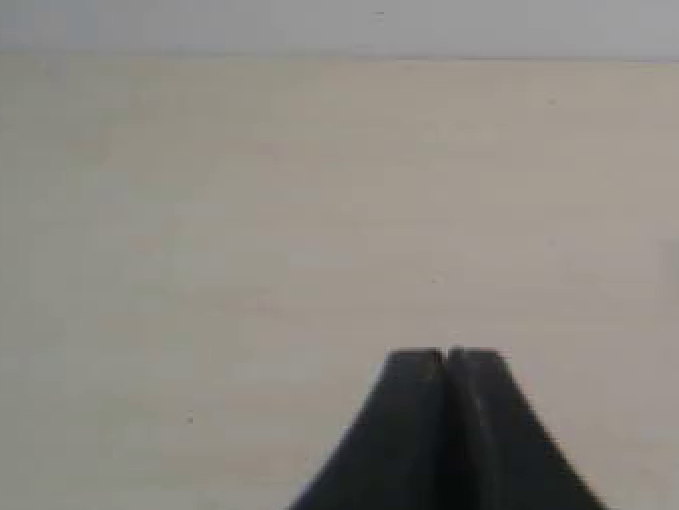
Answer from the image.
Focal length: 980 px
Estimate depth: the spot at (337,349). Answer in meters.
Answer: Around 0.431 meters.
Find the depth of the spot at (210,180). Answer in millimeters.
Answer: Around 555 millimeters.
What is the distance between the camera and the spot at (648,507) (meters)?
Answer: Around 0.351 meters.
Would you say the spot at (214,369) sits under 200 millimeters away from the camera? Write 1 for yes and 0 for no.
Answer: 0
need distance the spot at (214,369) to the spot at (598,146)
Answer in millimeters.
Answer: Around 274 millimeters.
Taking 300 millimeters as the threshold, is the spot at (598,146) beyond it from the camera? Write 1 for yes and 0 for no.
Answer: 1
